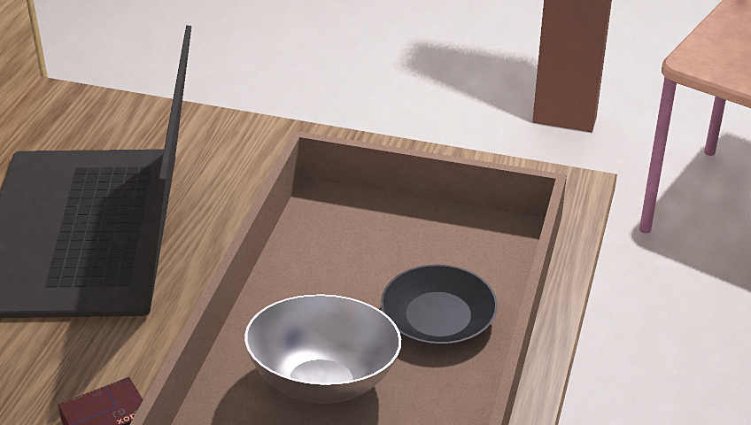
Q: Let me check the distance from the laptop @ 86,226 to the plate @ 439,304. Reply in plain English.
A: It comes to 51 centimeters.
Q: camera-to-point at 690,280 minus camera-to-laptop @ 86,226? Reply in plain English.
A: Just about 114 centimeters.
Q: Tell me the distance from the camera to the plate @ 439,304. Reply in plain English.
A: Around 171 centimeters.
